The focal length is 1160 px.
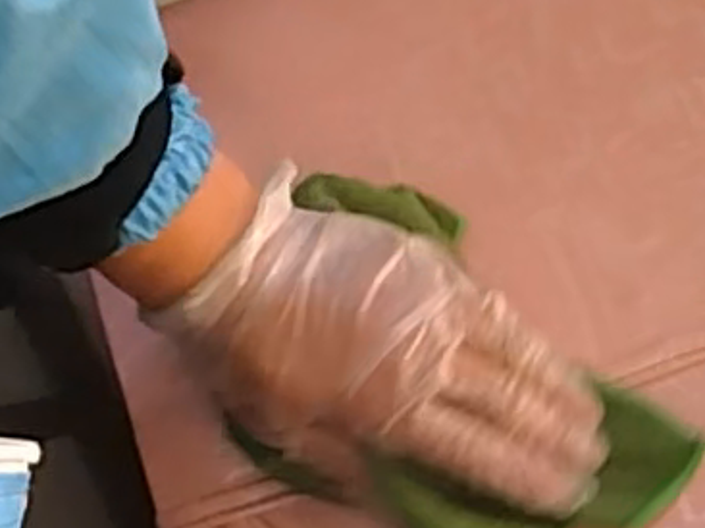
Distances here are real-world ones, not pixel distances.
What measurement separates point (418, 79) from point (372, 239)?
101 mm

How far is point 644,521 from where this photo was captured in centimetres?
41.6

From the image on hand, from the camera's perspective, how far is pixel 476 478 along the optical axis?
40.2 cm

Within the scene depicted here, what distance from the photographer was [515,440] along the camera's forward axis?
0.41 m

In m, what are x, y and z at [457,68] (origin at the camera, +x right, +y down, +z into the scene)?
(0.045, -0.082, 0.494)

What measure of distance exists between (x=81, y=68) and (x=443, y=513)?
191 mm

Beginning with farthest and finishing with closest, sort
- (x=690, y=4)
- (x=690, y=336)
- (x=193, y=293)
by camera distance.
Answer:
(x=690, y=4)
(x=690, y=336)
(x=193, y=293)

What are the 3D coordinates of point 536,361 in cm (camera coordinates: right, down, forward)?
(6.8, 3.6, 42.1)

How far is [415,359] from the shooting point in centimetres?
39.7

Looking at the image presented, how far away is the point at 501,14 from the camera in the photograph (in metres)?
0.50

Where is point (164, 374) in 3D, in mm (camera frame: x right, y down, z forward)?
(-75, 45, 476)

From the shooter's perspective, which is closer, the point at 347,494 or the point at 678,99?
the point at 347,494

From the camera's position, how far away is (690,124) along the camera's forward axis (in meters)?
0.47

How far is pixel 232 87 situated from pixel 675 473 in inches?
9.34

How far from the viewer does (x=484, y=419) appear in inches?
15.91

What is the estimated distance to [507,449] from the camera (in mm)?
405

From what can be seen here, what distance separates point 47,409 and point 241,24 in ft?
1.14

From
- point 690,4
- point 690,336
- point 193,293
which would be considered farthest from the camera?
point 690,4

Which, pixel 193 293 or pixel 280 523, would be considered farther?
pixel 280 523

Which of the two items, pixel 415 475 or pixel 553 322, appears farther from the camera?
pixel 553 322

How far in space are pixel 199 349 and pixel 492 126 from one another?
16.2 cm

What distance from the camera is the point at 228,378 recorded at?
39.9 cm

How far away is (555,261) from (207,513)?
6.66 inches
